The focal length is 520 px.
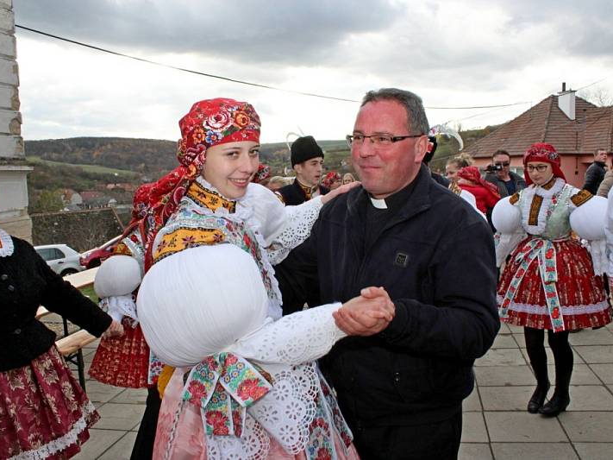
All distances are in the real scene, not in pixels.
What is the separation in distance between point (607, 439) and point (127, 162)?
30.7 m

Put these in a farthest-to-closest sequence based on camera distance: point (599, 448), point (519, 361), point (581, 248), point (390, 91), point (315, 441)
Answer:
point (519, 361) > point (581, 248) > point (599, 448) > point (390, 91) > point (315, 441)

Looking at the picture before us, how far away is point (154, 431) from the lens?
8.10 ft

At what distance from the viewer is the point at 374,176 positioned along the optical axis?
2.06 meters

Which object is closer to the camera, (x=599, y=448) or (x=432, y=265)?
(x=432, y=265)

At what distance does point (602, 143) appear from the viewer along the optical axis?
23.9m

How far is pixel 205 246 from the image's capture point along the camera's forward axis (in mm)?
1590

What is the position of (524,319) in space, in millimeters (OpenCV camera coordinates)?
(1755, 721, 4170)

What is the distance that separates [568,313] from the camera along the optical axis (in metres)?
4.02

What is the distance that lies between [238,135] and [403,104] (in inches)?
25.8

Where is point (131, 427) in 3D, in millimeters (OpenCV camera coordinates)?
(-1448, 1634, 4316)

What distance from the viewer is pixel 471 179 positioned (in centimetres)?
620

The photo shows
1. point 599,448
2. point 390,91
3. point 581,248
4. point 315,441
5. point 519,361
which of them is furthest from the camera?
point 519,361

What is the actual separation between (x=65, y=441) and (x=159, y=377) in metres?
1.46

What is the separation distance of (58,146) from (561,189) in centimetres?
3522

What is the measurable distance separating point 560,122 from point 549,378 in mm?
25857

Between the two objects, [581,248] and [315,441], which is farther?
[581,248]

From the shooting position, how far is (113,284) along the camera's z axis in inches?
109

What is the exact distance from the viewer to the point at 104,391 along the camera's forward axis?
17.0ft

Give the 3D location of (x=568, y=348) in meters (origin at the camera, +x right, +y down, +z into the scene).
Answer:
(2.08, 0.93, 4.10)

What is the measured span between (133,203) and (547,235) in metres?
3.26

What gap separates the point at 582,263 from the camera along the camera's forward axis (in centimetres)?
415

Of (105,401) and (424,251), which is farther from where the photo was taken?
(105,401)
